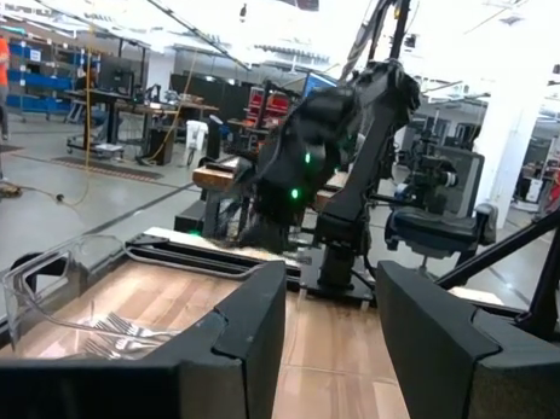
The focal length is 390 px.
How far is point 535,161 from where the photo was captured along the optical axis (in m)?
4.815

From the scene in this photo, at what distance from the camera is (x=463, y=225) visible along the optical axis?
107.00 inches

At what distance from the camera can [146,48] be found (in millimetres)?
5127

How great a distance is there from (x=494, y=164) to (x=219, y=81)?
3567mm

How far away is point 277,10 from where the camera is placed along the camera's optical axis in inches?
191.56

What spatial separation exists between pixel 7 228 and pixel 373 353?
123.44 inches

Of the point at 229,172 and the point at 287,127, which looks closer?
the point at 287,127

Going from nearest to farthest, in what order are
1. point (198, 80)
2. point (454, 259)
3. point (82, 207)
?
point (454, 259), point (82, 207), point (198, 80)

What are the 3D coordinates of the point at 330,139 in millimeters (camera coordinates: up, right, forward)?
(89, 64, 493)

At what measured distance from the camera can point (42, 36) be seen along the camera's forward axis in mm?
5100

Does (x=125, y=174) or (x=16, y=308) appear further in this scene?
(x=125, y=174)

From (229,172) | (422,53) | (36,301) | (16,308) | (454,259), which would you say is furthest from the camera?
(422,53)

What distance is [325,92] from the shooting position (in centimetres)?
52.1

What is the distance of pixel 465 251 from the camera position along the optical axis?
261.8 cm

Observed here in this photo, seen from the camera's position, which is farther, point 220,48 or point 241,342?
point 220,48

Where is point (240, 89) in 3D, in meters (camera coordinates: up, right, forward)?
(1.548, -0.512, 5.095)

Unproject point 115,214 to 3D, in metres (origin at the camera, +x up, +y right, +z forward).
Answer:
(-0.043, -1.460, 3.554)

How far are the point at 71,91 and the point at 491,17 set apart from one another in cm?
529.2

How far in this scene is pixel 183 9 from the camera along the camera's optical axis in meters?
4.994

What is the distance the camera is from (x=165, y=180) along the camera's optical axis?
4952 mm

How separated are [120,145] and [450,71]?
4.415 metres

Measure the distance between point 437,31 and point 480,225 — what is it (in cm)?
299.6

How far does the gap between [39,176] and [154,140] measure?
1601 millimetres
